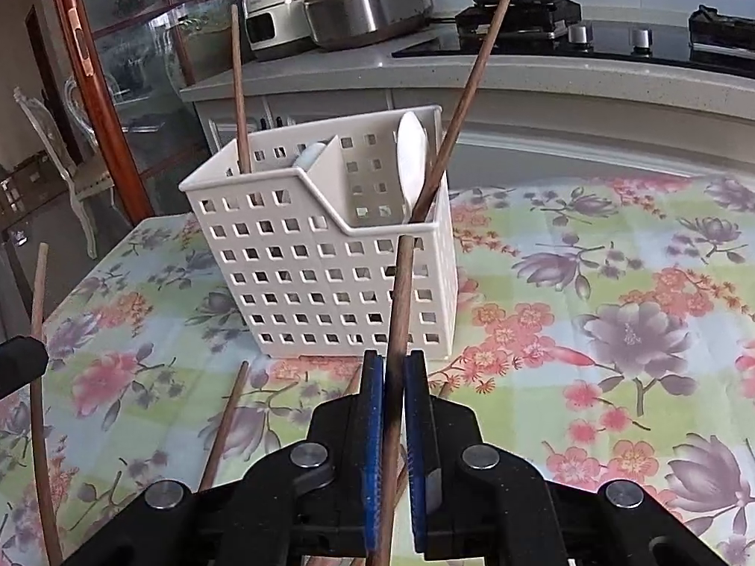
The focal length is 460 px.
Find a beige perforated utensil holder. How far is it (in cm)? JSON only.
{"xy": [303, 244], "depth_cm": 26.2}
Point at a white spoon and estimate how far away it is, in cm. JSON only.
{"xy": [410, 136], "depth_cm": 26.9}
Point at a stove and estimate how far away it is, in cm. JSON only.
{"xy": [717, 42], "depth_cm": 56.6}
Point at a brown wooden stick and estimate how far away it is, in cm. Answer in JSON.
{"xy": [240, 379], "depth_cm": 31.9}
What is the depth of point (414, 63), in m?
0.73
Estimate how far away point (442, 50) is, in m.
0.76
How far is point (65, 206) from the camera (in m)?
3.53
